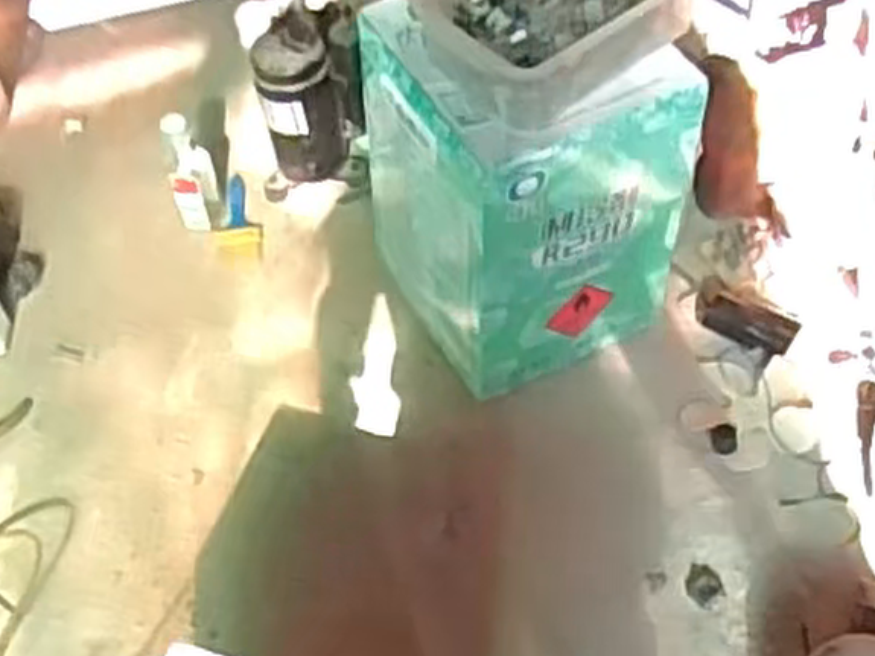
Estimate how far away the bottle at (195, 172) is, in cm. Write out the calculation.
Endpoints: (177, 112), (203, 232)
True span ≈ 18.2 cm
Span in the image = sqrt((203 - 177)^2 + (232 - 112)^2) = 123 px
Focal length ≈ 1190 px
Distance from the camera = focal length * true span / span in the image = 1190 * 18.2 / 123 = 176.1 cm
